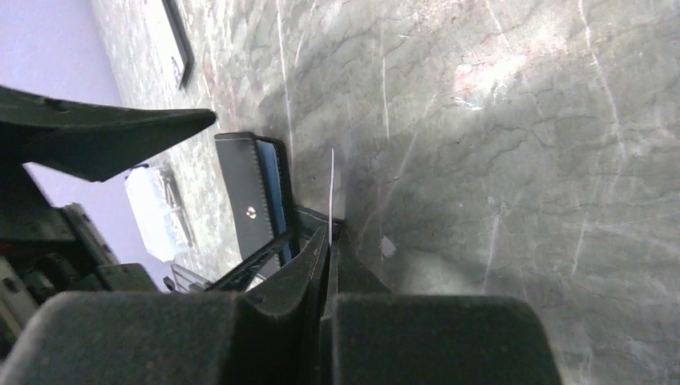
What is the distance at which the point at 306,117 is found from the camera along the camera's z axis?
182 millimetres

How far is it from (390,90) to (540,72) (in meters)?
0.05

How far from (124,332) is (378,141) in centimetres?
12.3

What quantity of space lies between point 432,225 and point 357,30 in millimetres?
82

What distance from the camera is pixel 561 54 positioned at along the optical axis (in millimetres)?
85

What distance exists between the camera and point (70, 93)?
0.66 m

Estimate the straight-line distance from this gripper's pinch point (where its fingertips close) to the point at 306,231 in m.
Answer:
0.06

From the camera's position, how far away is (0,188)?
0.404 ft

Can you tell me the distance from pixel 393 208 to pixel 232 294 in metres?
0.12

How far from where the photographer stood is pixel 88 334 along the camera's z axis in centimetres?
3.1

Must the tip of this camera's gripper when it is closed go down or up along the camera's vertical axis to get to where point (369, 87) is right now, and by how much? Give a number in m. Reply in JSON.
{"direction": "up", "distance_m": 0.060}

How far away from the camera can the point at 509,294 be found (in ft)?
0.38

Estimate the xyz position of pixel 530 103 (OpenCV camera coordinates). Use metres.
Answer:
(0.050, -0.024, 0.094)

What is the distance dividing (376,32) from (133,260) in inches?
29.79

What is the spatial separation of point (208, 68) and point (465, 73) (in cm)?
22.9

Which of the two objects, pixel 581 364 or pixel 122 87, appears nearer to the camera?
pixel 581 364

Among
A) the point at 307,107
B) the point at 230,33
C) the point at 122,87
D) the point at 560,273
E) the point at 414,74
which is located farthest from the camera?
the point at 122,87

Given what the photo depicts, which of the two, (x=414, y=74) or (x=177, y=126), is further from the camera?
(x=177, y=126)

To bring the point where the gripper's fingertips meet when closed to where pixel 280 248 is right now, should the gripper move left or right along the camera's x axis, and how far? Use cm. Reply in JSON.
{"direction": "left", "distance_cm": 3.1}

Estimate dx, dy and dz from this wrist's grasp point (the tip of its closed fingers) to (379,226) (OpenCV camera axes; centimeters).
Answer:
(2.1, -0.2, 1.0)

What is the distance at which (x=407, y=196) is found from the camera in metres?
0.14

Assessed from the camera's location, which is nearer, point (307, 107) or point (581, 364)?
point (581, 364)

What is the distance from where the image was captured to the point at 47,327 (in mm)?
31

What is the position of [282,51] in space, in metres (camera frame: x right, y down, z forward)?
(-0.034, -0.073, 0.183)

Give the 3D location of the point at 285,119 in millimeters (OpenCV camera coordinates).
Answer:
(-35, -41, 201)

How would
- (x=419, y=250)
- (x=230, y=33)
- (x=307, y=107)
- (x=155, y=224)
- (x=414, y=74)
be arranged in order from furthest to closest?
(x=155, y=224), (x=230, y=33), (x=307, y=107), (x=419, y=250), (x=414, y=74)

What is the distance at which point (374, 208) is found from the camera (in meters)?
0.16
